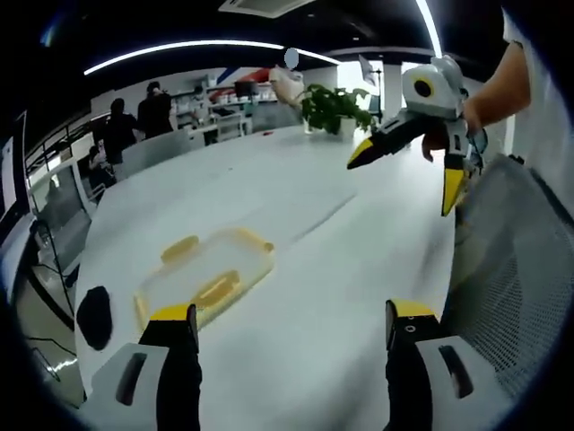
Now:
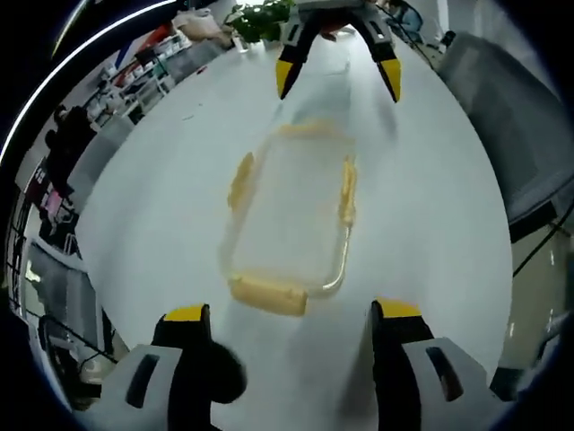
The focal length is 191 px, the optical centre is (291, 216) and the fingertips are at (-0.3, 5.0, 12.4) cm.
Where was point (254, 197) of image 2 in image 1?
[183, 266]
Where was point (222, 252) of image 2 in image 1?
[145, 284]
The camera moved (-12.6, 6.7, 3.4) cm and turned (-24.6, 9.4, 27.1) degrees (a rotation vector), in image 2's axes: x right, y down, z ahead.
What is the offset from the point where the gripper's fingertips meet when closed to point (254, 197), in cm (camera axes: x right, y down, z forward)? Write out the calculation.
Same point in image 1: (183, 266)
Lens distortion: too large to triangulate
Estimated depth ≈ 19.7 cm
Right of the camera = (x - centre x) * depth / focal length = (254 - 291) * 19.7 / 191 = -3.8 cm
Down from the camera = (y - centre y) * depth / focal length = (197 - 216) * 19.7 / 191 = -2.0 cm
Offset = (right, down, depth) - fingertips = (-3.8, -2.0, 19.7) - (-0.3, 5.0, 12.4) = (-3.5, -7.0, 7.3) cm
Between the fingers? no
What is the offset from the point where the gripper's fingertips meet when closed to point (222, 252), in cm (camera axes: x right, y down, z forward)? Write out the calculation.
Same point in image 1: (145, 284)
Lens distortion: too large to triangulate
Estimated depth ≈ 17.6 cm
Right of the camera ≈ -6.7 cm
Down from the camera ≈ 3.5 cm
Offset = (right, down, depth) - fingertips = (-6.7, 3.5, 17.6) - (-0.3, 5.0, 12.4) = (-6.4, -1.5, 5.2) cm
Between the fingers? no
